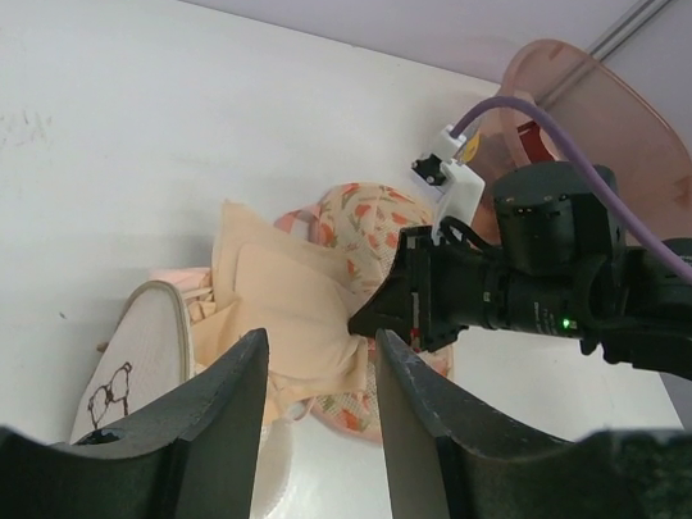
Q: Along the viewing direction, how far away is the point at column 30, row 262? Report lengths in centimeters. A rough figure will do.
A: 42cm
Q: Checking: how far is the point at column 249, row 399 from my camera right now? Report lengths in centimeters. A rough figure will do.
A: 11cm
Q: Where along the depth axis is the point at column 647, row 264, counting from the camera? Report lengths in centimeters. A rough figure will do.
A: 32cm
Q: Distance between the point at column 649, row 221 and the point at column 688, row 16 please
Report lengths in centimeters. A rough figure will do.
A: 33cm
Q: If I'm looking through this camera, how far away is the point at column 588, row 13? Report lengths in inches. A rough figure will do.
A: 33in
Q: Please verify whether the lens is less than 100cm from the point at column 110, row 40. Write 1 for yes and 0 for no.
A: 1
